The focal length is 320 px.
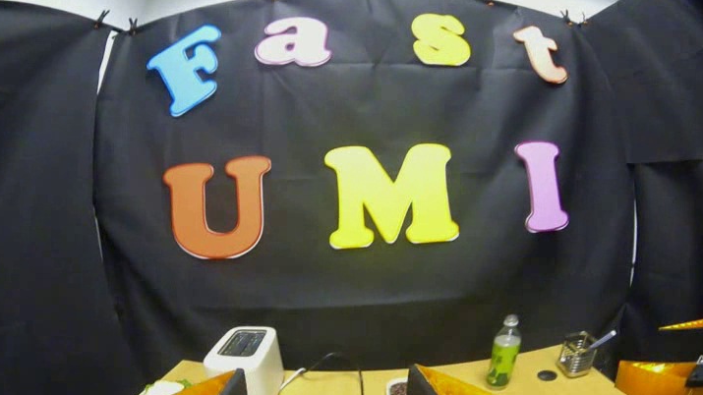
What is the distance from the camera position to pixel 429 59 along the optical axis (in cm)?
84.7

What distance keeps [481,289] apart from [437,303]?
131 mm

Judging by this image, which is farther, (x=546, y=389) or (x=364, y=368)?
(x=364, y=368)

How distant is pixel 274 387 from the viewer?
528 mm

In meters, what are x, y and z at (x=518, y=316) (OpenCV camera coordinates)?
(0.481, 0.361, 0.739)

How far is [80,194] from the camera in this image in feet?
2.235

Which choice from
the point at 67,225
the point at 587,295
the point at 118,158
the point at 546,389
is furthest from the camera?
the point at 118,158

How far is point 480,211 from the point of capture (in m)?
0.789

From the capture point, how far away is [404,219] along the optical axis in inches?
31.19

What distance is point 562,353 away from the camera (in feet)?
1.870

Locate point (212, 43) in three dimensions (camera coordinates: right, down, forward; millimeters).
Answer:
(-426, -583, 835)

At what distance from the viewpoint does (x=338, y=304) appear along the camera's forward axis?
2.435ft

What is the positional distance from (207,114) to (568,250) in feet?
3.672

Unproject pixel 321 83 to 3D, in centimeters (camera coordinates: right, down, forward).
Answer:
(-7.9, -36.6, 82.6)

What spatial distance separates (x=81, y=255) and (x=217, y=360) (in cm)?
58.6

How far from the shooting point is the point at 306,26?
33.25 inches

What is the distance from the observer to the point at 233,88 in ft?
2.694

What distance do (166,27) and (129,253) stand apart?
0.910 m

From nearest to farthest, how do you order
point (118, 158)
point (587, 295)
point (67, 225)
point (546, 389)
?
point (546, 389) < point (67, 225) < point (587, 295) < point (118, 158)

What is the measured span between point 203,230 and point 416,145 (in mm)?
615

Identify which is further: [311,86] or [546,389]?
[311,86]

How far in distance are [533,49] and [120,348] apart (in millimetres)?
1741

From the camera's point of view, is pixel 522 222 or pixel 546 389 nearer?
pixel 546 389
